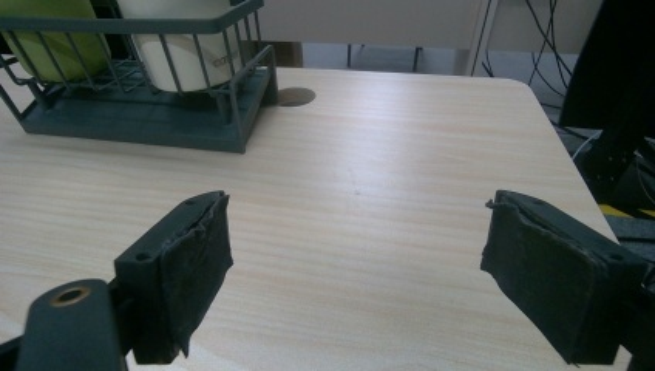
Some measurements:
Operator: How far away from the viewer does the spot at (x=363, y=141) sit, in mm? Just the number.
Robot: 289
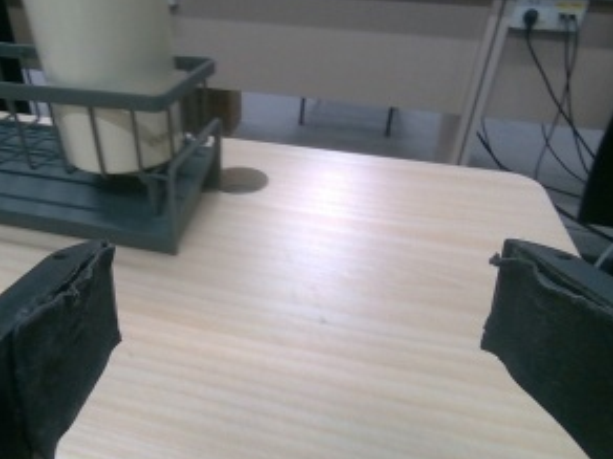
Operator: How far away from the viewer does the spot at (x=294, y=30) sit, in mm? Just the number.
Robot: 1471
